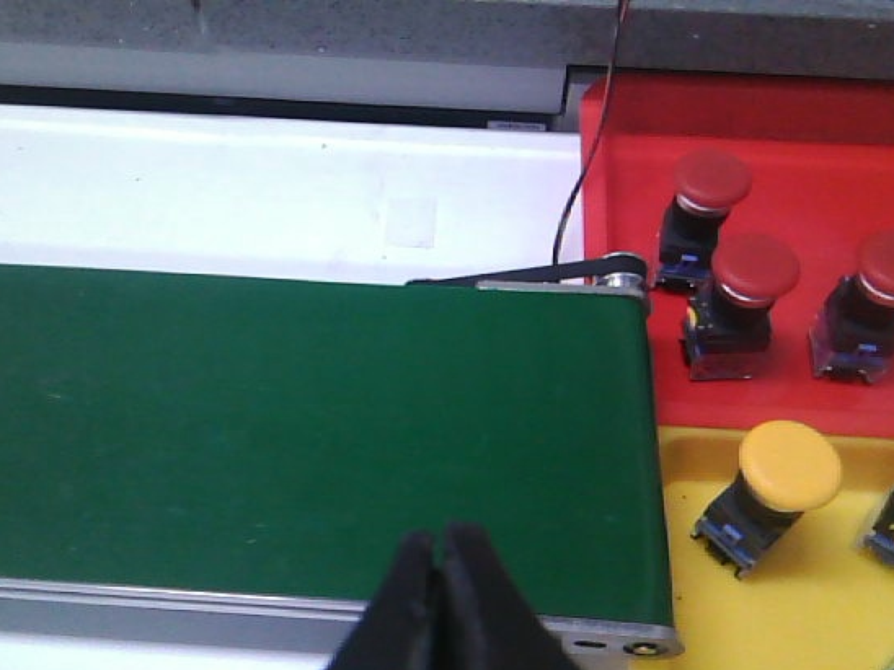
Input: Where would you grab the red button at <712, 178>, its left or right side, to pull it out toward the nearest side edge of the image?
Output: Right.
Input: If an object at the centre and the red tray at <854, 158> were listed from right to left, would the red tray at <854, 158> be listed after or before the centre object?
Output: Before.
